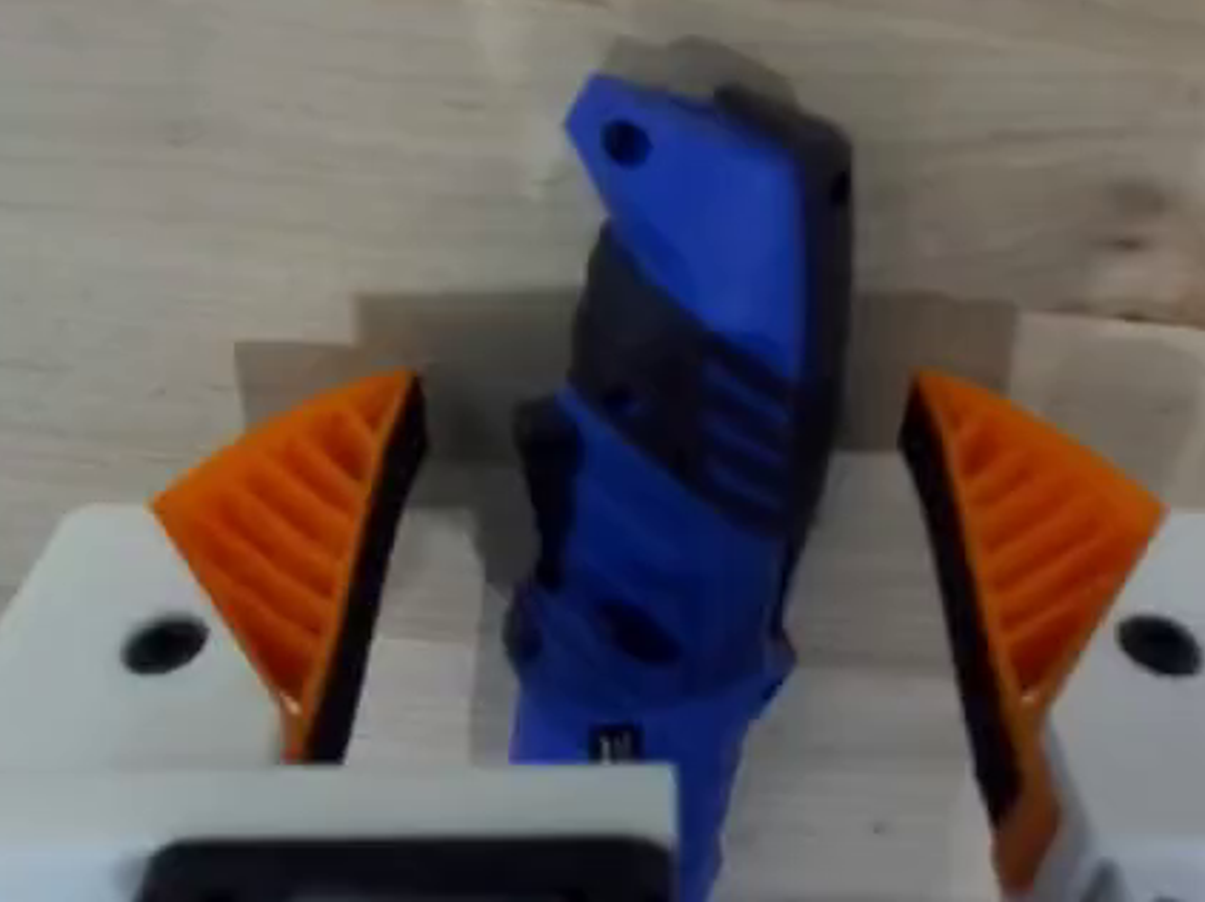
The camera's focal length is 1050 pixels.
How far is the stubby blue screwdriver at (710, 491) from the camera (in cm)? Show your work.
Physical span ~ 5.3 cm
Opposite edges: (524, 461), (817, 509)
Apparent span = sqrt((817 - 524)**2 + (509 - 461)**2) = 297 px
Distance from the camera = focal length * physical span / apparent span = 1050 * 5.3 / 297 = 18.7 cm
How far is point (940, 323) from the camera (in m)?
0.207
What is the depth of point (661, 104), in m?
0.160
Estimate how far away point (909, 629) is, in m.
0.238
